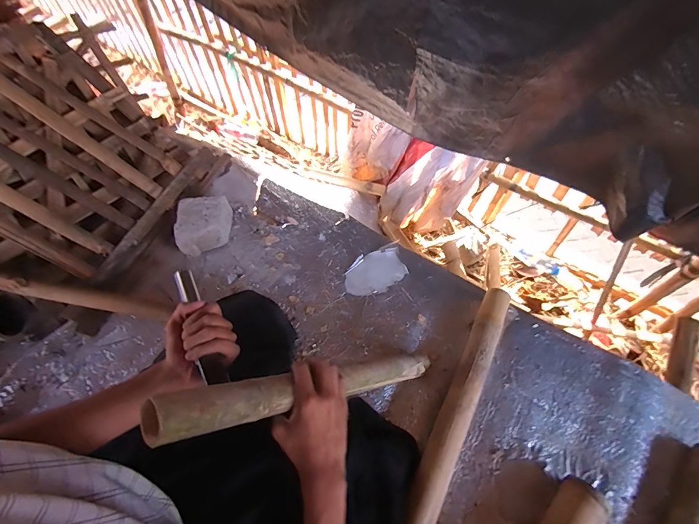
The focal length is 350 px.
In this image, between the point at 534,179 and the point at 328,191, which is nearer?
the point at 534,179

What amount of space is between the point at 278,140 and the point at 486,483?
172.6 cm

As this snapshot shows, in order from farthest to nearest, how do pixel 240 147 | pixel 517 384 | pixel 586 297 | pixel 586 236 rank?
1. pixel 586 236
2. pixel 240 147
3. pixel 586 297
4. pixel 517 384

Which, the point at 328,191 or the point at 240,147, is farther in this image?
the point at 240,147

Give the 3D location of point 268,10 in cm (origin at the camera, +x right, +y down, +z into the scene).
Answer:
(-27.6, -85.7, 119.3)

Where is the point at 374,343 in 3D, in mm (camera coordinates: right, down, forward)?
(54, 179, 770)

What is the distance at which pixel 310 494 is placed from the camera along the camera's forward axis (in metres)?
0.441

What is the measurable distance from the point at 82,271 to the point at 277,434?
1.971 feet

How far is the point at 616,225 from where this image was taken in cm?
99.0

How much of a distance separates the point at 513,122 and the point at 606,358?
0.635 m

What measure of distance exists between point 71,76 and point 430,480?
122.6 centimetres

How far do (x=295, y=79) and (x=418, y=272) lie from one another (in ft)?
3.962

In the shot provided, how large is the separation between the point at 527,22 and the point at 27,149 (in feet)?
3.623

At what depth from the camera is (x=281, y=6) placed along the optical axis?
113.8 cm

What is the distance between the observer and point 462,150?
3.721 ft

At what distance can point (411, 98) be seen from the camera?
1.016 metres

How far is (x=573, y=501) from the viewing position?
57.7 centimetres

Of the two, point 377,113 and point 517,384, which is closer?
point 517,384

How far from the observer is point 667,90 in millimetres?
721

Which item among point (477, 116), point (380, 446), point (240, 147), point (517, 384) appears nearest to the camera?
point (380, 446)

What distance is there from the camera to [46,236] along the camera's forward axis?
760 mm

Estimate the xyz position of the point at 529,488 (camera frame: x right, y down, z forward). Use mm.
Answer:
(319, 400, 619)

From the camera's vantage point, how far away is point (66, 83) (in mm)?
877
